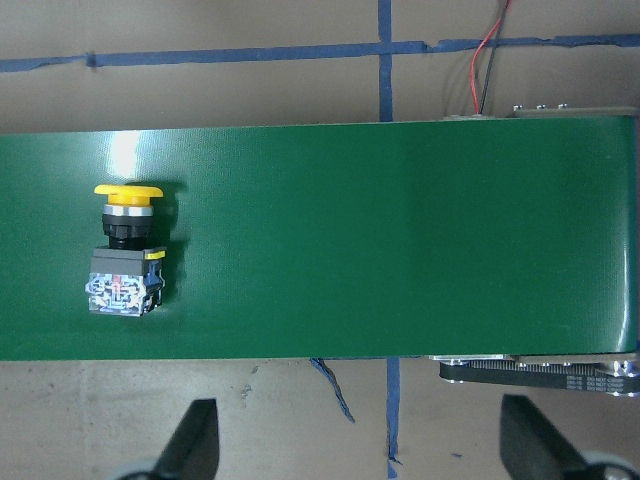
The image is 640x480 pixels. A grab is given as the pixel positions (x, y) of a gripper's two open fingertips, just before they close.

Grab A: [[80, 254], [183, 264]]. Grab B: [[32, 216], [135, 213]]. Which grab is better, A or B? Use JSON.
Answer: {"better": "A", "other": "finger_hits_object"}

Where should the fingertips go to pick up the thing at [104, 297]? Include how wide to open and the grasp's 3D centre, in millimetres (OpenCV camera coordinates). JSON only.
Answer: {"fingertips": [[83, 248], [182, 262]], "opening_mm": 65, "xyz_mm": [-122, 10, 300]}

